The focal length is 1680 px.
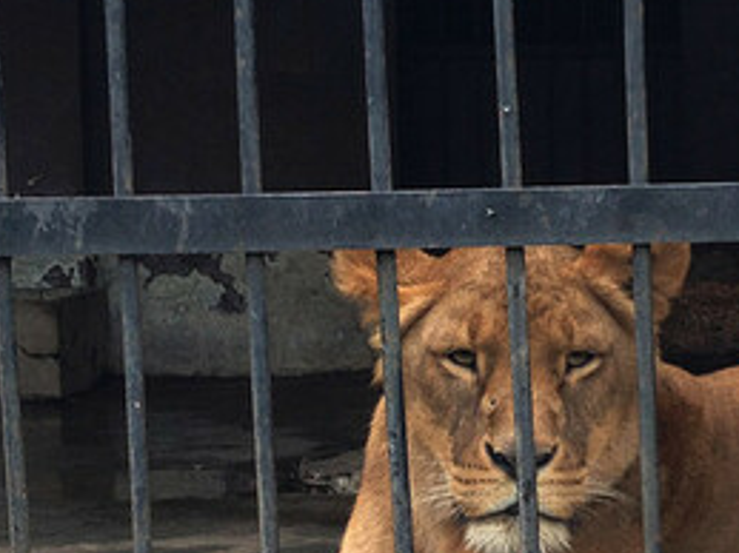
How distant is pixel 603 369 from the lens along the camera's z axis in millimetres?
3358

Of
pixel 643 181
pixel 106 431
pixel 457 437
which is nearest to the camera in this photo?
pixel 643 181

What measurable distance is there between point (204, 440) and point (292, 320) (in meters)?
2.91

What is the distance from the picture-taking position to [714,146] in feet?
38.1

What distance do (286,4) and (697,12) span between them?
9.38 feet

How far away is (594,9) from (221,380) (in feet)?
12.1

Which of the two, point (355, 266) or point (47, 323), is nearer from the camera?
point (355, 266)

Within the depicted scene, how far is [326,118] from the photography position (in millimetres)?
11790

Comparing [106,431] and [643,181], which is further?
[106,431]

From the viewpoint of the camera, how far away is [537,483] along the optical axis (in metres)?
3.18

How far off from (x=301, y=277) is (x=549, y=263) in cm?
824

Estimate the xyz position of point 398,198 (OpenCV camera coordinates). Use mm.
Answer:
(50, -131, 2823)

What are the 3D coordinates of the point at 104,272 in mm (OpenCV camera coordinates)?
(-1849, -35, 12307)

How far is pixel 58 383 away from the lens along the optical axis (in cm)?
1084

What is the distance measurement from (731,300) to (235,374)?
3567mm

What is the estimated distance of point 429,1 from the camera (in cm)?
1195

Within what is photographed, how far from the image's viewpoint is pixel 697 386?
12.6 ft

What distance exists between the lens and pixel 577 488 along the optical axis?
3.30 m

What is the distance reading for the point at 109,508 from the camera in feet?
22.8

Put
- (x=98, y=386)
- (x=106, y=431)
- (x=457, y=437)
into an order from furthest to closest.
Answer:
1. (x=98, y=386)
2. (x=106, y=431)
3. (x=457, y=437)

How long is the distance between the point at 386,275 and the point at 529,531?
0.51m

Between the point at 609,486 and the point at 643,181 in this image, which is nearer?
the point at 643,181

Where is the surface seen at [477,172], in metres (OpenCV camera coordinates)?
(0.78, -0.75, 12.09)
